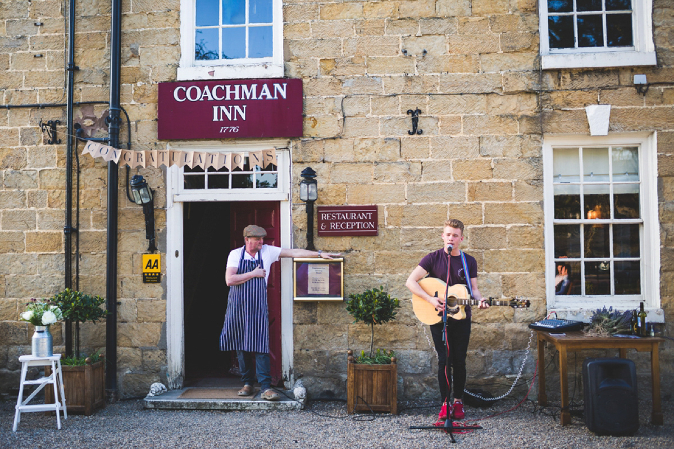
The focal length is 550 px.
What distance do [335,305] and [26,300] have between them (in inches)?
134

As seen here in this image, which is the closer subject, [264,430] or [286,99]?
[264,430]

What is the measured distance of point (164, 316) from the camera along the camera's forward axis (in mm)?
5934

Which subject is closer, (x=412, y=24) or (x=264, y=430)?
(x=264, y=430)

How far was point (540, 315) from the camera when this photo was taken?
5684 mm

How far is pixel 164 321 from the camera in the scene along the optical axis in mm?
5934

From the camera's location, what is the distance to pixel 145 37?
20.0 ft

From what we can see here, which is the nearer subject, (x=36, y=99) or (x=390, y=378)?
(x=390, y=378)

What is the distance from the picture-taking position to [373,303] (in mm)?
5266

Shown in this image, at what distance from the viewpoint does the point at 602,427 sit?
4504mm

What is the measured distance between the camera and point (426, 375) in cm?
573

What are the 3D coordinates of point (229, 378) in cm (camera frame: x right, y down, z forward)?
(-127, 181, 647)

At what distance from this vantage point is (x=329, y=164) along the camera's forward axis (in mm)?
5906

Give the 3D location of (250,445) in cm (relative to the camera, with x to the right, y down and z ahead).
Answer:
(-70, 177, 439)

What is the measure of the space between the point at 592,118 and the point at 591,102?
0.18 m

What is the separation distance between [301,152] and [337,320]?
6.06 ft

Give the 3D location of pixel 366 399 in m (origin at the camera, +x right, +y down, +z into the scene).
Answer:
(0.28, 1.66, 5.18)

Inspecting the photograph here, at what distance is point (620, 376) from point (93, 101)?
593cm

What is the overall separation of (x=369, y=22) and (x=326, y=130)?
4.12ft

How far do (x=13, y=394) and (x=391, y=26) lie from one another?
225 inches

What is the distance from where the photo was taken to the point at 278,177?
19.7 feet
